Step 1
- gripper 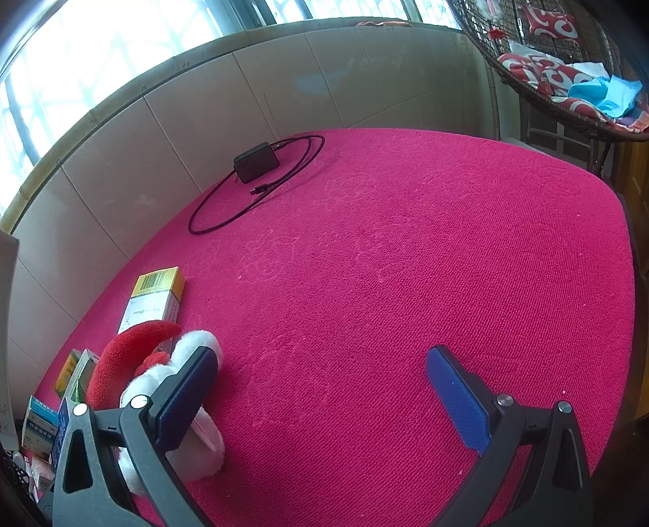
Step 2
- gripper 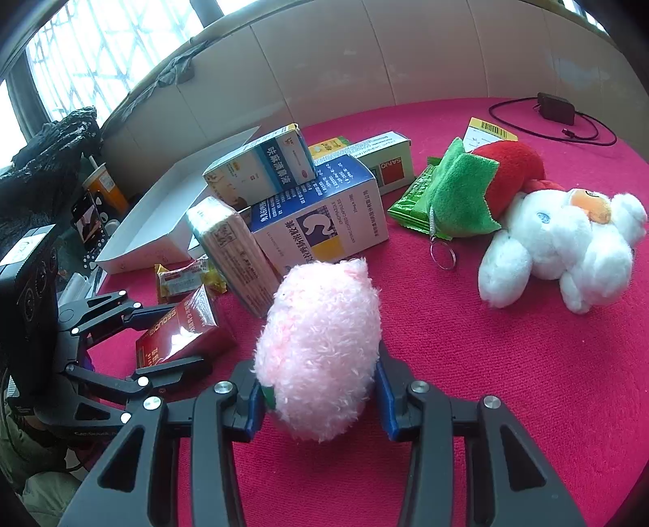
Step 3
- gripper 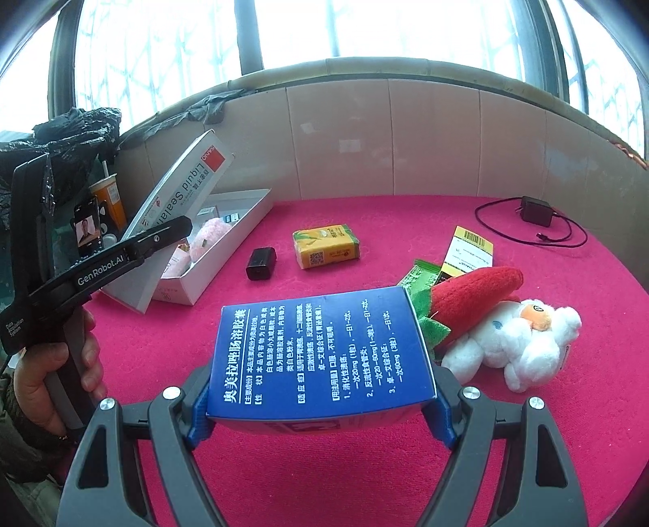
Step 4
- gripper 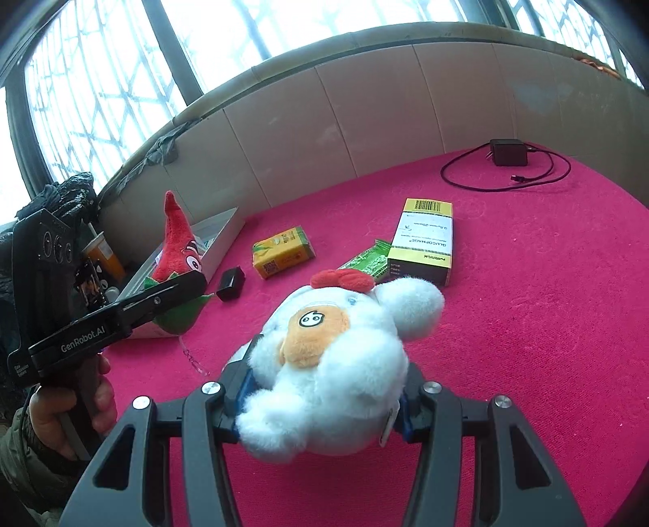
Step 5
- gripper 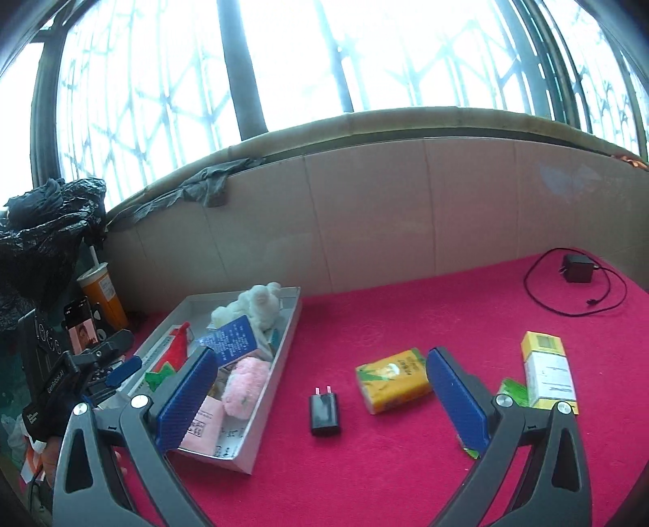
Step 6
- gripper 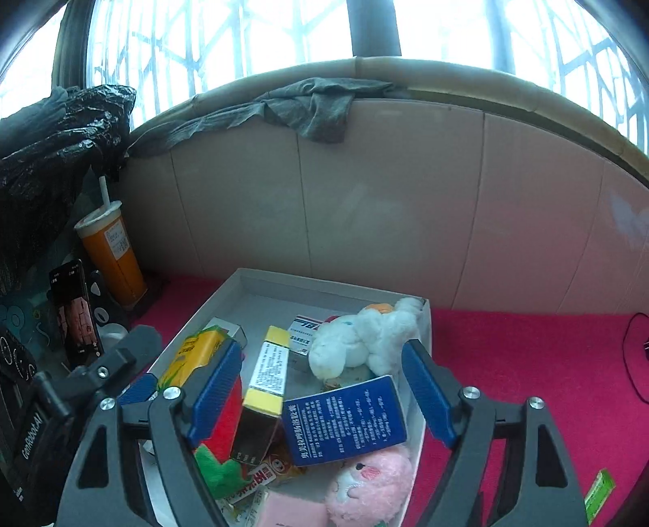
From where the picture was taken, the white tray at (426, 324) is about 0.242 metres away.
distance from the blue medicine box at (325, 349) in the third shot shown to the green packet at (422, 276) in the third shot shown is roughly 0.196 metres
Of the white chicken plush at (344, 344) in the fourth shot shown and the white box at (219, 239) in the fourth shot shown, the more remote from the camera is the white box.
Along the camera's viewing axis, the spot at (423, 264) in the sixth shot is 0.286 metres out.
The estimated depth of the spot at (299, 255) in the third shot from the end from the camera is 0.304 metres.
